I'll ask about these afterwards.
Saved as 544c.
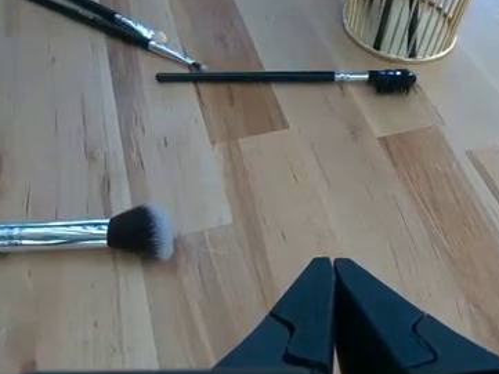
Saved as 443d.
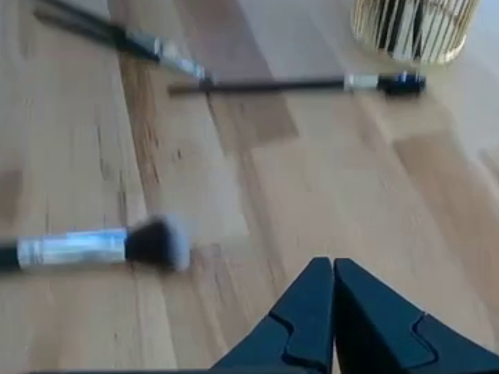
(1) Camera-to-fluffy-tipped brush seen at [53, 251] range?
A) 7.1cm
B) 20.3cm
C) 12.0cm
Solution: B)
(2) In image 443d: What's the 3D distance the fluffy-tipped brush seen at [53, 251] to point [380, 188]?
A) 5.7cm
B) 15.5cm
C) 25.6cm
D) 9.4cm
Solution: B)
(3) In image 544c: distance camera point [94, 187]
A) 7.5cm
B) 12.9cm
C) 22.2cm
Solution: C)
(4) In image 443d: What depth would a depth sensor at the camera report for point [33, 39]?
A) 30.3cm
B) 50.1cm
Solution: A)
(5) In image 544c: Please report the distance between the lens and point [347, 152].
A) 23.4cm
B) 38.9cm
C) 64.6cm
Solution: A)
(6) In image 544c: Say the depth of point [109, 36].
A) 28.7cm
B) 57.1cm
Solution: A)
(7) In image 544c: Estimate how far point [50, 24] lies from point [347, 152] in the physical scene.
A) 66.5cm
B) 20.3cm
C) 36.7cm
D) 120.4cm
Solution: B)
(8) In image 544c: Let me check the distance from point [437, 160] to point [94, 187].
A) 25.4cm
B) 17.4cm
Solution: B)
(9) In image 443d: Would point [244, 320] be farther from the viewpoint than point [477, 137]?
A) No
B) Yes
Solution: A)
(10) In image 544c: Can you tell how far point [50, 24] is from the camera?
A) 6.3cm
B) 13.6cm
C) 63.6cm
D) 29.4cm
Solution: D)
